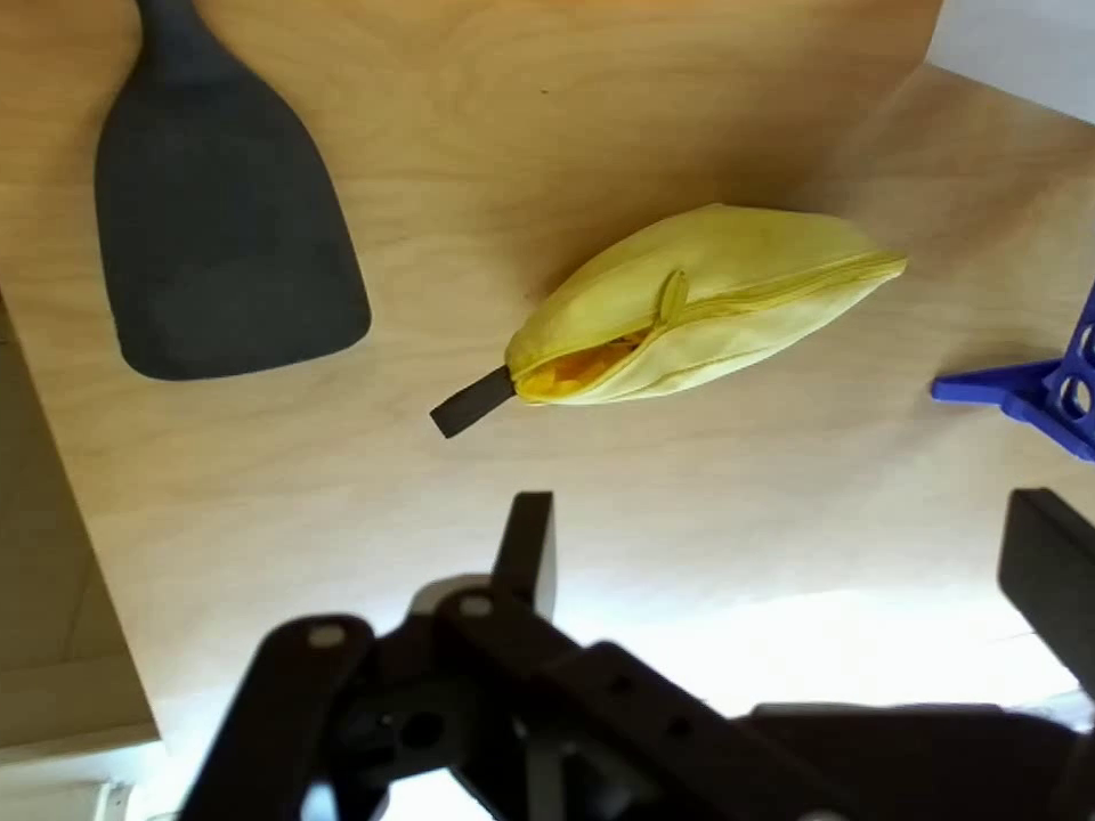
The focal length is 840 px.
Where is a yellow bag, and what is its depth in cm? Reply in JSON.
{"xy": [730, 277], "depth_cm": 38.0}
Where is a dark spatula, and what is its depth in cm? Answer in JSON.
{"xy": [234, 281], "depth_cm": 32.6}
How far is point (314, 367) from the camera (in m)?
0.397
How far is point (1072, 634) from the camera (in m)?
0.136
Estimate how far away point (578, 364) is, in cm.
37.3
